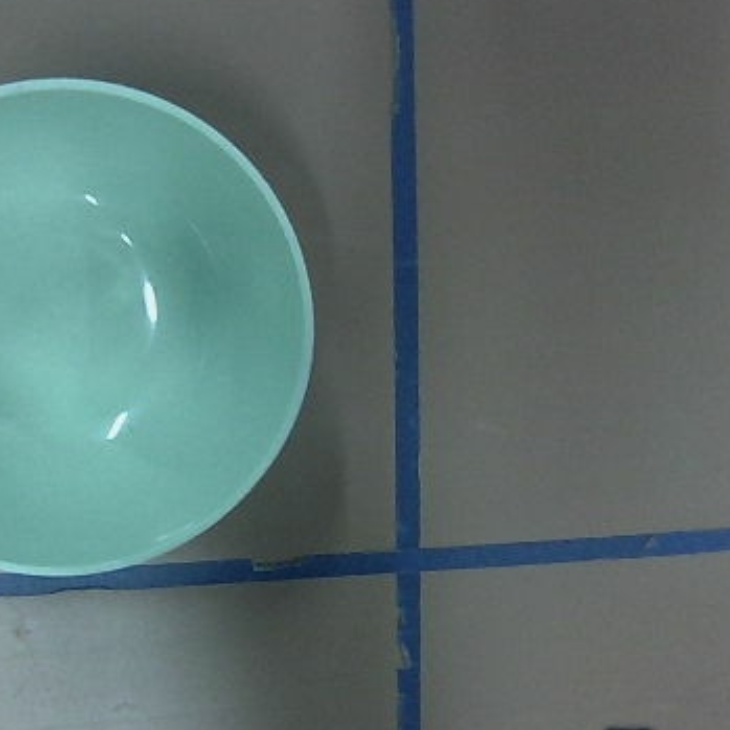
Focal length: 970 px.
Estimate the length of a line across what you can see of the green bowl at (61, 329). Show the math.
Real size ≈ 15.1 cm
Edge pixels: (59, 80), (59, 574)
Apparent size = 574 - 80 = 494 px
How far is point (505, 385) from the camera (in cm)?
39.0
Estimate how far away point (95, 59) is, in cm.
36.4
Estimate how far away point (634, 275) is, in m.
0.39
